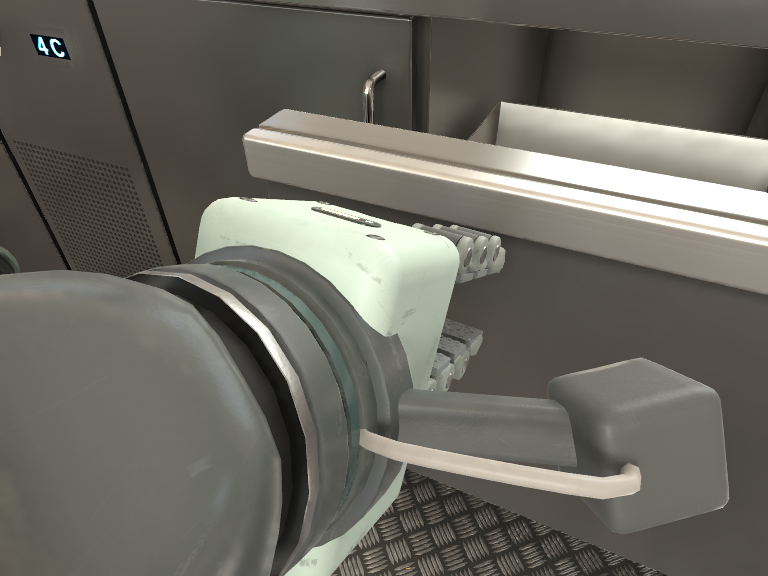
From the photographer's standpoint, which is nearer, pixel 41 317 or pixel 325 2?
pixel 41 317

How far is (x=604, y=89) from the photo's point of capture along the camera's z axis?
114.6 centimetres

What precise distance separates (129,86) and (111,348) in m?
0.82

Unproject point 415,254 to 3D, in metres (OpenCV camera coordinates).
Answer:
(0.007, -0.007, 0.117)

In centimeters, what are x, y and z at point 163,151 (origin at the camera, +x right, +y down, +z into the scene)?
(-33.4, -20.7, 81.3)

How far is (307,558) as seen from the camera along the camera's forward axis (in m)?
0.12

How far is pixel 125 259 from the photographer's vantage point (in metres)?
1.05

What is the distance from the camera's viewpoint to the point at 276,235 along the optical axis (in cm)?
11.3

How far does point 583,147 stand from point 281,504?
813 mm

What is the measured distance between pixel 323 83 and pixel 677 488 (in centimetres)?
60.5

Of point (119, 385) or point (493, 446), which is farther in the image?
point (493, 446)

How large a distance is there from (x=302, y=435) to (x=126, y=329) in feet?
0.11

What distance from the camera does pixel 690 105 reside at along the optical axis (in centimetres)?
109.4

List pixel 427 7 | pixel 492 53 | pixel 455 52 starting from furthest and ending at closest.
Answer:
pixel 492 53 → pixel 455 52 → pixel 427 7

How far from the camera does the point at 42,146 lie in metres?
0.94

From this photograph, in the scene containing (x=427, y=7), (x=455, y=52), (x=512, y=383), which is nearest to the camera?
(x=512, y=383)

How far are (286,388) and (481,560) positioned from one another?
0.95 metres

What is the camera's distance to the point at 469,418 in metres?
0.11

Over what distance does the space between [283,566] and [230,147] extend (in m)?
0.72

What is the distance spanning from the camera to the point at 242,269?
0.351 feet

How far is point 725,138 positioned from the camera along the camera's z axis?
2.313 ft

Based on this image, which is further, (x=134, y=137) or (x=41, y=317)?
(x=134, y=137)

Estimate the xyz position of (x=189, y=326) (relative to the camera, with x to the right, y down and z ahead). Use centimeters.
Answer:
(-2.8, 0.5, 7.6)
